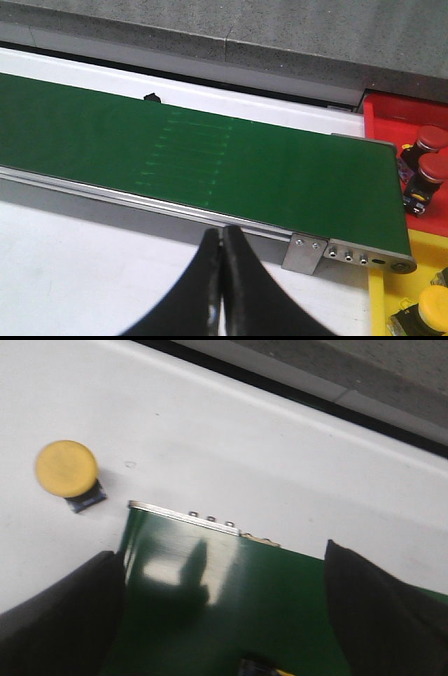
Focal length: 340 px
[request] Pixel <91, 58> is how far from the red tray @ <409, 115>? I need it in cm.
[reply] roughly 55.2 cm
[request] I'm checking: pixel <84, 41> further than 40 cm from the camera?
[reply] yes
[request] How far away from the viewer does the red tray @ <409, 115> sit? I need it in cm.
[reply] roughly 54.5 cm
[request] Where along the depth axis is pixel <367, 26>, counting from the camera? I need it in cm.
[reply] roughly 57.6 cm
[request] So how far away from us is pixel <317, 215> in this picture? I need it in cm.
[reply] roughly 34.1 cm
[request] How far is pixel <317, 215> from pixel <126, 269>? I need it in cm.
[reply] roughly 20.7 cm
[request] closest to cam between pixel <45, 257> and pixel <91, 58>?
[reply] pixel <45, 257>
